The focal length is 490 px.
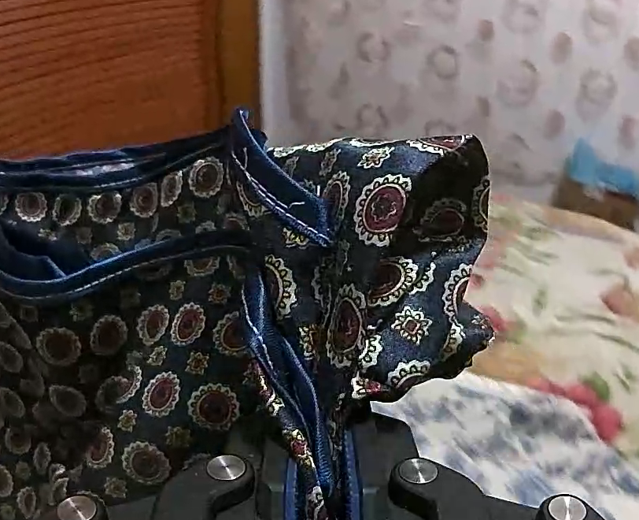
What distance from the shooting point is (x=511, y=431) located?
0.61 meters

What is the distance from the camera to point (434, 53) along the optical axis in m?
1.83

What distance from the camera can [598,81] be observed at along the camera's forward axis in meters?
1.55

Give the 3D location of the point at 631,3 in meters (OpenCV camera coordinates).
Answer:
(1.161, -0.939, 1.333)

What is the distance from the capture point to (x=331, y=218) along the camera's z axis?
0.10 meters

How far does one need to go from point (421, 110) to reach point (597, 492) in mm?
1754

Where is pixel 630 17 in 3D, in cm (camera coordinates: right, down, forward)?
(116.3, -89.2, 136.3)

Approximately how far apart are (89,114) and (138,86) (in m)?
0.15

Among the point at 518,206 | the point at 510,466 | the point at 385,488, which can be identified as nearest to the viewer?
the point at 385,488

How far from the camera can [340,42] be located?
2.00 metres

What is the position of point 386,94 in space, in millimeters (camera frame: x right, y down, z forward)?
(294, -720, 2013)

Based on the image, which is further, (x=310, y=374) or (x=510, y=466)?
(x=510, y=466)

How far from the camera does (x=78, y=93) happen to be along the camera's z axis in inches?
36.27

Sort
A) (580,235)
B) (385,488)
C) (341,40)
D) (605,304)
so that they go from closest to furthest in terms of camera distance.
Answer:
(385,488) < (605,304) < (580,235) < (341,40)

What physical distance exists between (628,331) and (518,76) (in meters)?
1.26

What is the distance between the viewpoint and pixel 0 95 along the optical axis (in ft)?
2.48

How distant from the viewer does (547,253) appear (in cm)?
106.4

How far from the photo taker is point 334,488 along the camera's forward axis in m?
0.09

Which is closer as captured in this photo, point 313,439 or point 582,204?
point 313,439

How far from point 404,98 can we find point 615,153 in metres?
0.92

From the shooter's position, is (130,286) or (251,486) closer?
(251,486)

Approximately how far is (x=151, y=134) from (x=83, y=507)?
1.20 meters

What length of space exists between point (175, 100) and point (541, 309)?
1.01m
